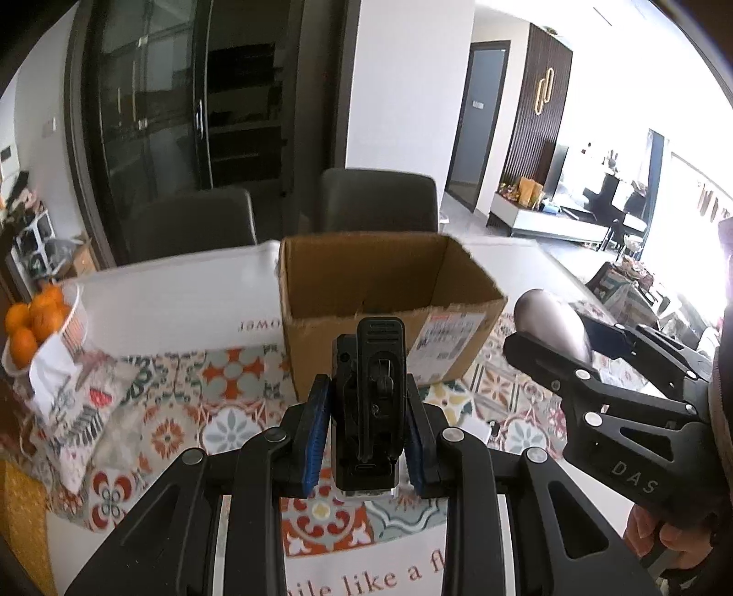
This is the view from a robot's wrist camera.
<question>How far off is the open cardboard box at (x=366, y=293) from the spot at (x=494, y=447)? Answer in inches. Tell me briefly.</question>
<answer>Somewhere around 11.2 inches.</answer>
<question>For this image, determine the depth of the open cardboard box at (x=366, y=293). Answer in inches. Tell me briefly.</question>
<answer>Estimated at 16.5 inches.</answer>
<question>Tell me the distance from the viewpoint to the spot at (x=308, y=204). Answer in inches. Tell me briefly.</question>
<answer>Maybe 63.5 inches.</answer>
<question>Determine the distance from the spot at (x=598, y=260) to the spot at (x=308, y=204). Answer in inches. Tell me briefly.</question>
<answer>It's about 131.7 inches.</answer>
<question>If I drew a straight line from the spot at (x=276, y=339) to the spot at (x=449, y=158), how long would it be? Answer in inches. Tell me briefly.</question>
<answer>roughly 58.5 inches</answer>
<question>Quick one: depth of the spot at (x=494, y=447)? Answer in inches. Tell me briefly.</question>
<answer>The camera is 12.1 inches from the spot at (x=494, y=447).</answer>
